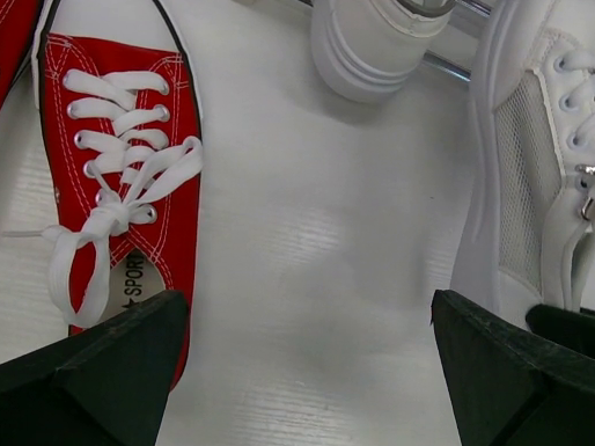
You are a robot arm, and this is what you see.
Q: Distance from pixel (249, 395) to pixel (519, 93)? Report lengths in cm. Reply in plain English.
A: A string stretched from pixel (519, 93) to pixel (249, 395) would measure 24.5 centimetres.
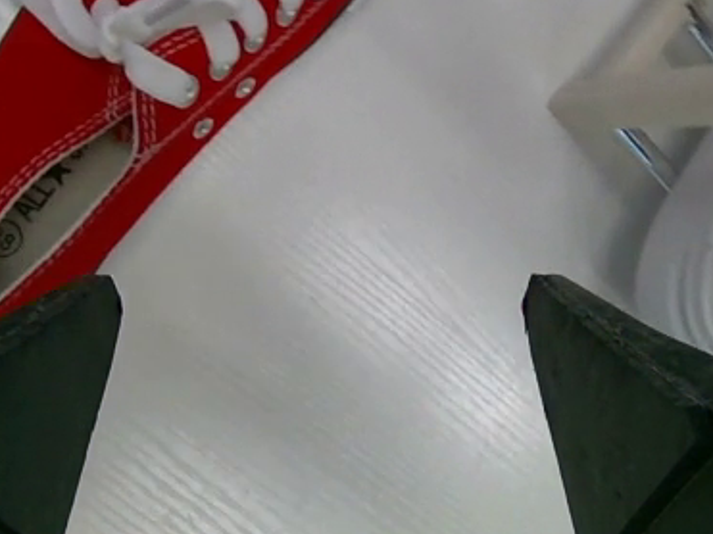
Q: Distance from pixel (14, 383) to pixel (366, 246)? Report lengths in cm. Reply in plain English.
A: A string stretched from pixel (366, 246) to pixel (14, 383) would measure 20.5 centimetres.
